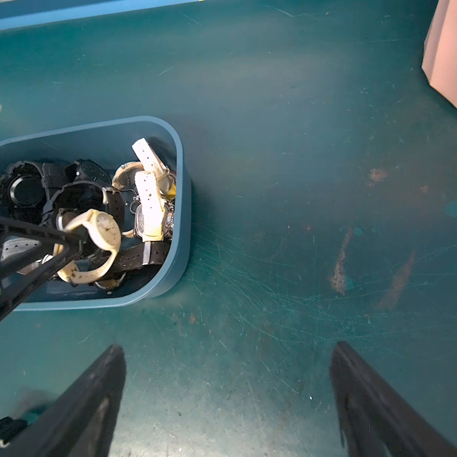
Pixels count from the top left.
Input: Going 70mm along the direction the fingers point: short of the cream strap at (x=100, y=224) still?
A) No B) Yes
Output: B
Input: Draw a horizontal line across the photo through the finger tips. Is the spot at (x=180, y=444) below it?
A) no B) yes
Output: B
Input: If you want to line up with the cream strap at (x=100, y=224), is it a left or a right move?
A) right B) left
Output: B
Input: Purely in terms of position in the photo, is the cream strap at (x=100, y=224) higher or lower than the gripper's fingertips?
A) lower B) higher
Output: B
